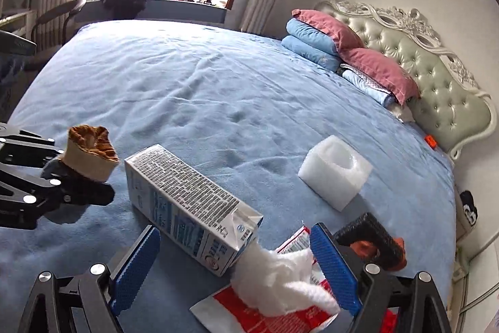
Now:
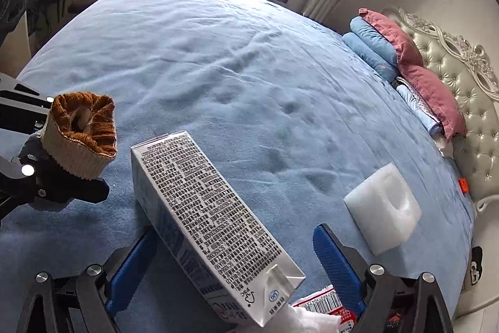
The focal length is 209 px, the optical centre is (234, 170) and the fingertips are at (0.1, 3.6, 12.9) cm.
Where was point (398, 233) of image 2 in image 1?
[351, 186]
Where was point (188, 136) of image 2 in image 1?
[161, 146]
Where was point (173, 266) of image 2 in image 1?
[170, 242]
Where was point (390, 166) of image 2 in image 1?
[333, 137]
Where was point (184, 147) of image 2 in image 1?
[160, 153]
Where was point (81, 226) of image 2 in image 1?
[93, 232]
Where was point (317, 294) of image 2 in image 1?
[289, 241]
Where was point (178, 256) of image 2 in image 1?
[171, 229]
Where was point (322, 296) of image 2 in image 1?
[293, 242]
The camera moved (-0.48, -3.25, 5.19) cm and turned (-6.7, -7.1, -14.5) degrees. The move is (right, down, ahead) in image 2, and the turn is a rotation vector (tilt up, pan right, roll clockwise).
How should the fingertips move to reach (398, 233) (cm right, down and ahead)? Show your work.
Same point in image 1: (351, 186)
Lens distortion: too large to triangulate
Depth ≈ 15.7 cm
Right of the camera ≈ 16.7 cm
Down from the camera ≈ 6.4 cm
Offset = (right, down, depth) − fingertips = (16.7, 6.4, 15.7) − (0.1, 3.6, 12.9) = (16.6, 2.8, 2.8) cm
Between the fingers? no
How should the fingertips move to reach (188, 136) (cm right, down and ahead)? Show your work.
Same point in image 1: (161, 146)
Lens distortion: small
Corrected for the turn = (161, 146) rotated by (6.7, 7.1, 14.5) degrees = (199, 108)
Disparity in y = 108 − 136 = -28 px
Pixels from centre = 108 − 170 = -62 px
Depth = (focal length × move down − pixels from centre × move ahead) ÷ disparity = (209 × (-3.25) − (-62) × 5.19) ÷ (-28) = (-679.25 − (-321.78)) ÷ (-28) = -357.47 ÷ (-28) = 12.8 cm
Right of the camera = (x − centre x) × depth ÷ focal length = (188 − 234) × 12.8 ÷ 209 = -2.8 cm
Down from the camera = (y − centre y) × depth ÷ focal length = (136 − 170) × 12.8 ÷ 209 = -2.1 cm
Offset = (right, down, depth) − fingertips = (-2.8, -2.1, 12.8) − (0.1, 3.6, 12.9) = (-2.9, -5.7, -0.1) cm
Between the fingers? no
